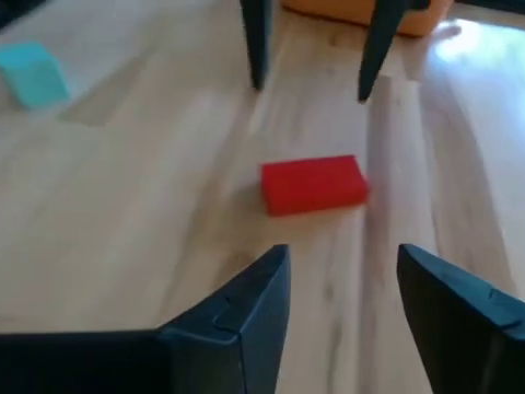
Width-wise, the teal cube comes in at 34 millimeters.
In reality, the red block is 32 millimeters wide.
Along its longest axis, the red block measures 61 millimeters.
